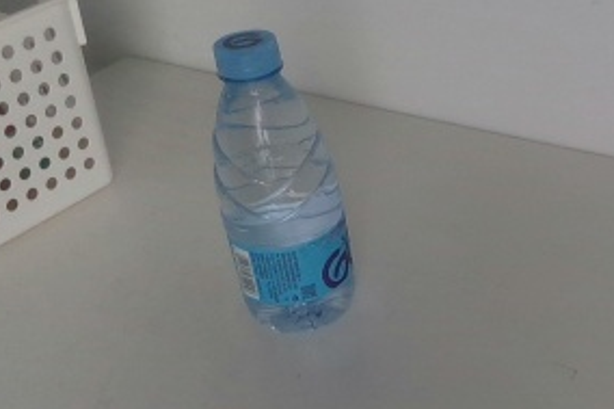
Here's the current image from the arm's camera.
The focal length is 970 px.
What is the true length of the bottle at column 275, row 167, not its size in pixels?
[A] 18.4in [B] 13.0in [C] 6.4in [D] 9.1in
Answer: C
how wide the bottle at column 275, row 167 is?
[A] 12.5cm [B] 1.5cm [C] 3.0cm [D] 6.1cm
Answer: D
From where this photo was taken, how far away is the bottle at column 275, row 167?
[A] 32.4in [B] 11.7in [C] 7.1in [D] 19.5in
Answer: D
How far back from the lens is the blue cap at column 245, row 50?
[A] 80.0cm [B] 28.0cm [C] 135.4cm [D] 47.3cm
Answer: D
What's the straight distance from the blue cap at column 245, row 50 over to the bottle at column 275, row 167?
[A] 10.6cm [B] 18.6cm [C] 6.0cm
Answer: C
